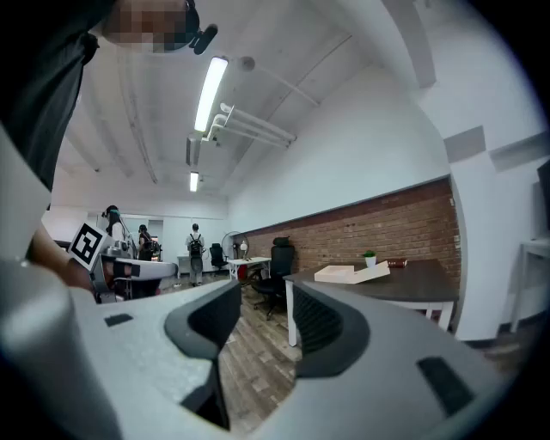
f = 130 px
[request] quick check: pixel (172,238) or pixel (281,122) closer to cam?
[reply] Pixel (281,122)
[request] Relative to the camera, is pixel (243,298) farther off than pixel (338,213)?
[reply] Yep
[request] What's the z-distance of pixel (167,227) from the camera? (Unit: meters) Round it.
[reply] 4.0 meters
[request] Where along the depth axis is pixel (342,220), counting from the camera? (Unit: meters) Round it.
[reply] 1.5 meters
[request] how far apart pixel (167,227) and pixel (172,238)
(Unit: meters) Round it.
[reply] 0.5 meters
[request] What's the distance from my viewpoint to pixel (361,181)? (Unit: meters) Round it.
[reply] 1.2 meters
